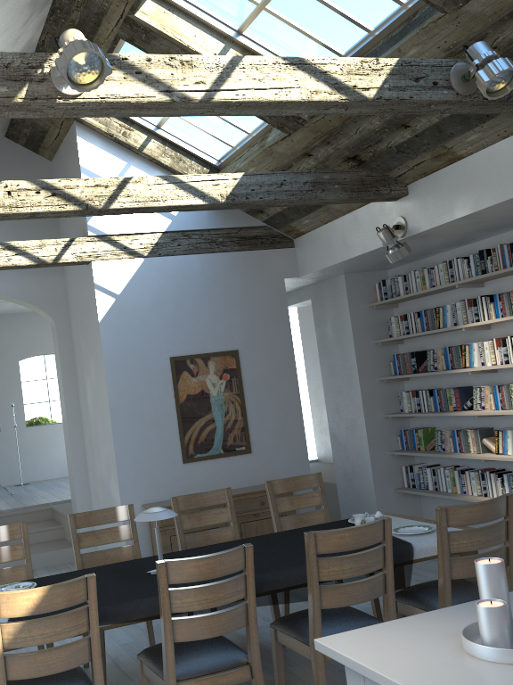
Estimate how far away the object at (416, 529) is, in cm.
468.9
